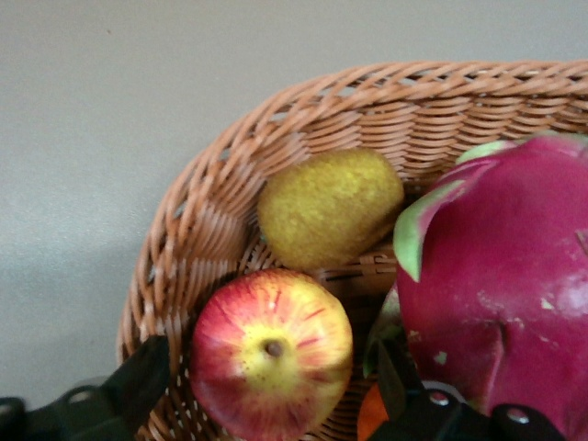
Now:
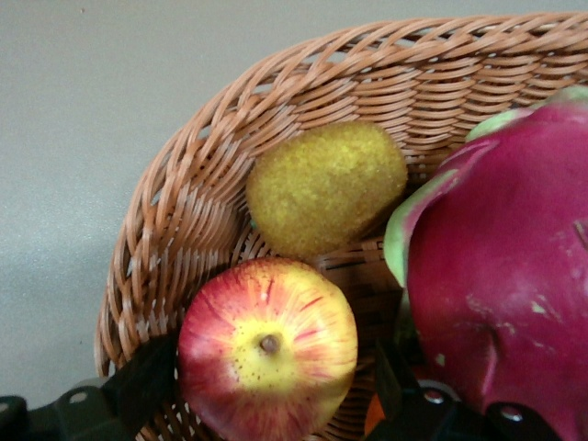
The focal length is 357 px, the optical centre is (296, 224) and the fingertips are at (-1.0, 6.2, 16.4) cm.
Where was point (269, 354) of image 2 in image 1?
[273, 358]
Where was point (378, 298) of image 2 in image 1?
[373, 308]
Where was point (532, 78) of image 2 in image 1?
[518, 116]
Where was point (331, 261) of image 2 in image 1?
[331, 273]
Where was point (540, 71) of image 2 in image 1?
[525, 110]
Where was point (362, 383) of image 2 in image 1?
[356, 388]
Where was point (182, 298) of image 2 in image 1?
[195, 303]
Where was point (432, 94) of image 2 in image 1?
[428, 126]
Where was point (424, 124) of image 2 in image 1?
[420, 151]
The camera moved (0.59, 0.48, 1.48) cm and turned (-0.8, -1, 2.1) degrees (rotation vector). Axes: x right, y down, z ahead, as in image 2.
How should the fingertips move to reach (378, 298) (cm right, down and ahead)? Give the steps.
In image 1: (373, 308)
Lens distortion: small
Without the rotation = (373, 308) rotated by (0.8, 1, -2.1) degrees = (382, 300)
Parallax in x = 382 - 378 = 4 px, too small to triangulate
Depth by eye: about 18.7 cm
Right of the camera = (x - centre x) * depth / focal length = (378 - 296) * 18.7 / 357 = 4.3 cm
Down from the camera = (y - centre y) * depth / focal length = (298 - 224) * 18.7 / 357 = 3.9 cm
Offset = (right, down, depth) - fingertips = (4.3, 3.9, 18.7) - (-1.0, 6.2, 16.4) = (5.3, -2.3, 2.3) cm
Between the fingers? no
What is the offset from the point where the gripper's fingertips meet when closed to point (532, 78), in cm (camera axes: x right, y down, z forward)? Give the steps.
In image 1: (518, 116)
Lens distortion: small
Without the rotation = (518, 116) rotated by (0.8, 1, -2.1) degrees = (523, 101)
Parallax in y = 101 - 78 = 23 px
Pixels from centre = 101 - 224 = -123 px
Depth = (focal length * move down - pixels from centre * move ahead) / parallax = (357 * 0.48 - (-123) * 1.48) / 23 = (171.36 - (-182.04)) / 23 = 353.4 / 23 = 15.4 cm
Right of the camera = (x - centre x) * depth / focal length = (532 - 296) * 15.4 / 357 = 10.2 cm
Down from the camera = (y - centre y) * depth / focal length = (78 - 224) * 15.4 / 357 = -6.3 cm
Offset = (right, down, depth) - fingertips = (10.2, -6.3, 15.4) - (-1.0, 6.2, 16.4) = (11.2, -12.5, -1.0) cm
Between the fingers? no
